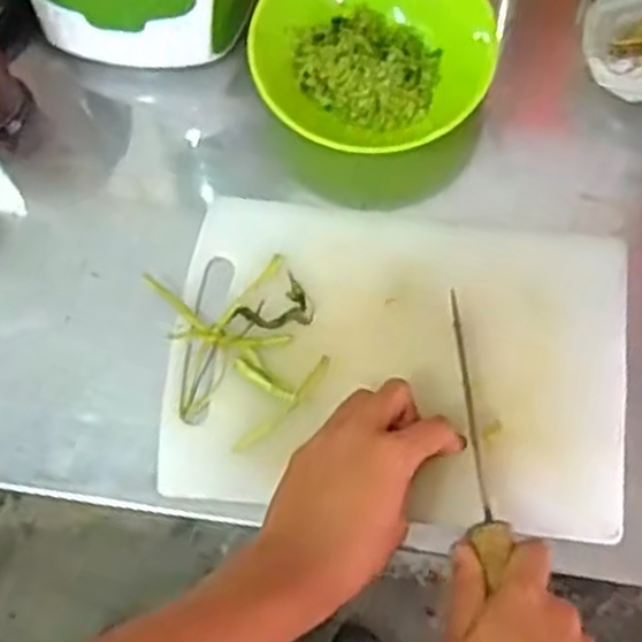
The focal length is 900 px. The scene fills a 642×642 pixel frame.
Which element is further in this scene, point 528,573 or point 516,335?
point 516,335

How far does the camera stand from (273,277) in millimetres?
629

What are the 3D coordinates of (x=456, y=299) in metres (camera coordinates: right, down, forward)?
(0.092, -0.015, 0.605)

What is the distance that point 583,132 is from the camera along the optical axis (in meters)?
0.67

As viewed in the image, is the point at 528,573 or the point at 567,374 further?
the point at 567,374

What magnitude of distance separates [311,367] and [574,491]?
18.8cm

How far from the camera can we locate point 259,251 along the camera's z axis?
25.03 inches

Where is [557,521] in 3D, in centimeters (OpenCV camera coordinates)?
(14.8, 12.4, 56.6)

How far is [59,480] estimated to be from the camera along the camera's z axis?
0.61m

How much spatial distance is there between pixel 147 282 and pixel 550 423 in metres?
0.29

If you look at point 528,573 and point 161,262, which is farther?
point 161,262

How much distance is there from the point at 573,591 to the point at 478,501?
2.679 feet

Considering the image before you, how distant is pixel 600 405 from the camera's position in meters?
0.59

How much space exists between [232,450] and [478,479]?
0.16 m

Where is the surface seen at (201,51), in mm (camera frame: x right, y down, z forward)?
(-86, -195, 640)

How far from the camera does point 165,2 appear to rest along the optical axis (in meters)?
0.61

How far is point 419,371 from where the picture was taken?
599 mm

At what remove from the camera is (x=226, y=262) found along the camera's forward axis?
63.7 centimetres

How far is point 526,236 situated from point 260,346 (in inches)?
7.79

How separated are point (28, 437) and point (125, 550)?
78.4 centimetres

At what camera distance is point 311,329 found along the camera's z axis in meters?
0.62

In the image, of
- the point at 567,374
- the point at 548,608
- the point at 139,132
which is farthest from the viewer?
the point at 139,132

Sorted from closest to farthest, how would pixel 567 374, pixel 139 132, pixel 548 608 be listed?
pixel 548 608
pixel 567 374
pixel 139 132
